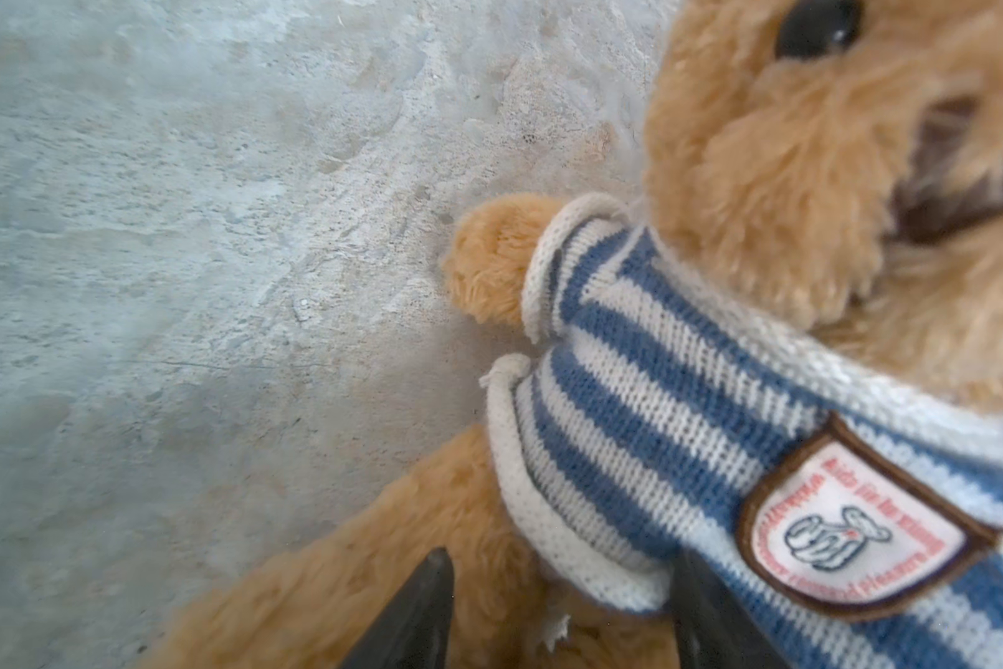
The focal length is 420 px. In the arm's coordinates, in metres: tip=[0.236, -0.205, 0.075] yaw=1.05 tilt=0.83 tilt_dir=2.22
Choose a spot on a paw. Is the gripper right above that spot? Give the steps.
Paw: at (499, 230)
Going straight down, the gripper lands at: (482, 527)
Error right in the picture: about -0.010 m (measured in the arm's xy plane; from this camera angle, the point appears right of the landing spot)
Error up in the picture: about 0.089 m
Picture right, in the arm's axes = (cos(yaw), sin(yaw)) = (cos(1.05), sin(1.05)) = (0.498, 0.867)
Picture up, in the arm's axes = (-sin(yaw), cos(yaw)) = (-0.867, 0.498)
Move = error right * picture right + error up * picture up = -0.010 * (0.498, 0.867) + 0.089 * (-0.867, 0.498) = (-0.082, 0.036) m
New position = tip + move = (0.236, -0.205) + (-0.082, 0.036) = (0.154, -0.169) m
Length of the move = sqrt((-0.082)^2 + 0.036^2) = 0.090 m
Lined up (within 0.02 m)? 0.090 >= 0.02, so no
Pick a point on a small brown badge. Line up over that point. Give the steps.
Small brown badge: at (852, 536)
Going straight down, the gripper lands at: (482, 527)
Error right in the picture: about 0.039 m
Error up in the picture: about 0.010 m (measured in the arm's xy plane; from this camera angle, the point appears below the landing spot)
Picture right, in the arm's axes = (cos(yaw), sin(yaw)) = (cos(1.05), sin(1.05)) = (0.498, 0.867)
Picture up, in the arm's axes = (-sin(yaw), cos(yaw)) = (-0.867, 0.498)
Move = error right * picture right + error up * picture up = 0.039 * (0.498, 0.867) + 0.010 * (-0.867, 0.498) = (0.011, 0.039) m
New position = tip + move = (0.236, -0.205) + (0.011, 0.039) = (0.247, -0.166) m
Length of the move = sqrt(0.011^2 + 0.039^2) = 0.041 m
Already lined up (within 0.02 m)? 0.041 >= 0.02, so no
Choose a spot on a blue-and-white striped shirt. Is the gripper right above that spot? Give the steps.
Blue-and-white striped shirt: at (678, 391)
Going straight down, the gripper lands at: (482, 527)
Error right in the picture: about 0.016 m
Error up in the picture: about 0.035 m
Picture right, in the arm's axes = (cos(yaw), sin(yaw)) = (cos(1.05), sin(1.05)) = (0.498, 0.867)
Picture up, in the arm's axes = (-sin(yaw), cos(yaw)) = (-0.867, 0.498)
Move = error right * picture right + error up * picture up = 0.016 * (0.498, 0.867) + 0.035 * (-0.867, 0.498) = (-0.022, 0.031) m
New position = tip + move = (0.236, -0.205) + (-0.022, 0.031) = (0.214, -0.174) m
Length of the move = sqrt((-0.022)^2 + 0.031^2) = 0.038 m
Lined up (within 0.02 m)? 0.038 >= 0.02, so no
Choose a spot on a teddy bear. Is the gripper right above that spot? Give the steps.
Teddy bear: at (886, 266)
Going straight down, the gripper lands at: (482, 527)
Error right in the picture: about 0.032 m
Error up in the picture: about 0.049 m
Picture right, in the arm's axes = (cos(yaw), sin(yaw)) = (cos(1.05), sin(1.05)) = (0.498, 0.867)
Picture up, in the arm's axes = (-sin(yaw), cos(yaw)) = (-0.867, 0.498)
Move = error right * picture right + error up * picture up = 0.032 * (0.498, 0.867) + 0.049 * (-0.867, 0.498) = (-0.027, 0.052) m
New position = tip + move = (0.236, -0.205) + (-0.027, 0.052) = (0.209, -0.153) m
Length of the move = sqrt((-0.027)^2 + 0.052^2) = 0.059 m
Lined up (within 0.02 m)? 0.059 >= 0.02, so no
